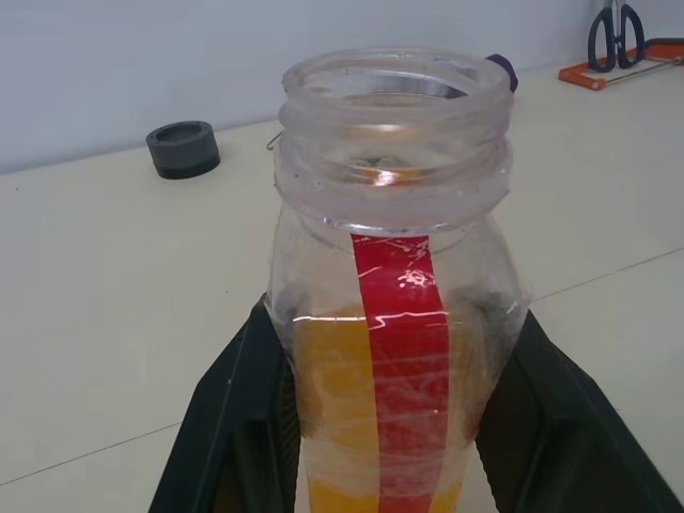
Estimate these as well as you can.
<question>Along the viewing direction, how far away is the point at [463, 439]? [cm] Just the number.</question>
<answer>7.1</answer>
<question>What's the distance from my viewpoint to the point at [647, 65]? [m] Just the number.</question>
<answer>0.585</answer>
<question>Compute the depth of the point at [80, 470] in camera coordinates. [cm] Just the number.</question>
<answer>18.4</answer>
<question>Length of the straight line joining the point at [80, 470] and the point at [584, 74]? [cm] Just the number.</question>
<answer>66.9</answer>
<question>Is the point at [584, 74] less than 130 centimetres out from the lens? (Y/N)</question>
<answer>Y.</answer>
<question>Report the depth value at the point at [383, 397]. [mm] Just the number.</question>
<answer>64</answer>
